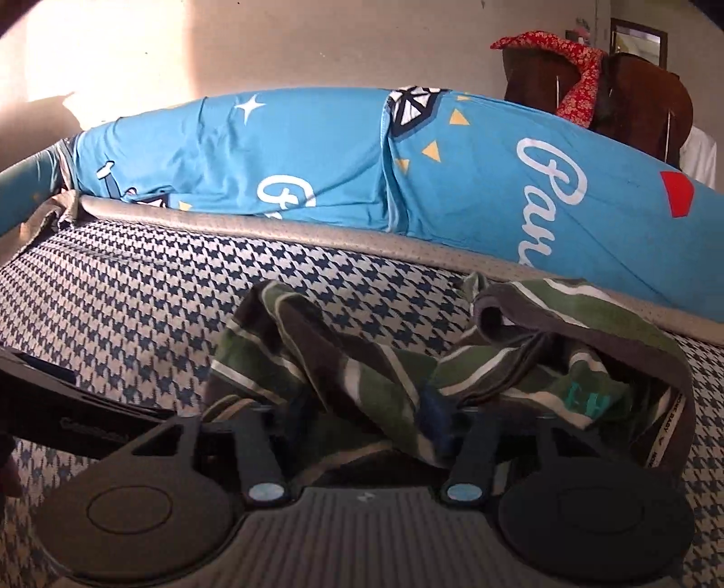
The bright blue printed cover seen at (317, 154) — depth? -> Roughly 14 in.
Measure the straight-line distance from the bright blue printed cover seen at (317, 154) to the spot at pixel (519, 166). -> Roughly 8 in.
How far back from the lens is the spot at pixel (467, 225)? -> Roughly 13 in.
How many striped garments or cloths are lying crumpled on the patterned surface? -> There is one crumpled striped item.
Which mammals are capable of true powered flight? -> Bats
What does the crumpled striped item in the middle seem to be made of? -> Soft knitted fabric
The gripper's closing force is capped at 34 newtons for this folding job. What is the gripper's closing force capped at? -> 34 newtons
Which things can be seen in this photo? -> A crumpled striped garment, a patterned sheet, a blue printed cover, brown chair backs, a red patterned cloth and a black gripper are in view.
